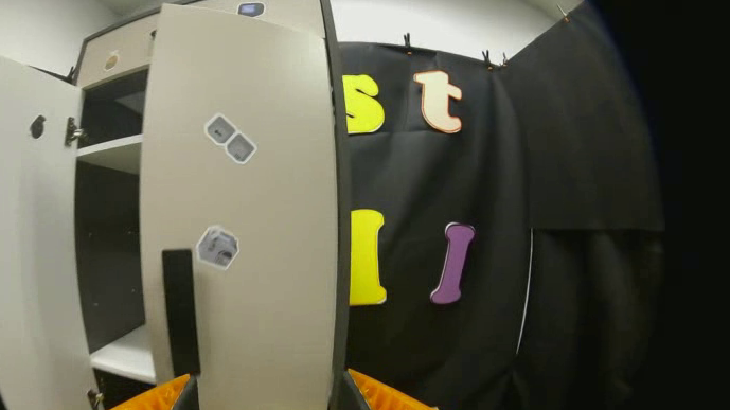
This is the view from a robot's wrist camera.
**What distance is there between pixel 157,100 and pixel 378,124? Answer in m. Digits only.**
0.859

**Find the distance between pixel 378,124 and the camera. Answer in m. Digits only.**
1.068

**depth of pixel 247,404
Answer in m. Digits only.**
0.321

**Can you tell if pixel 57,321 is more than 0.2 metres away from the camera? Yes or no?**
Yes

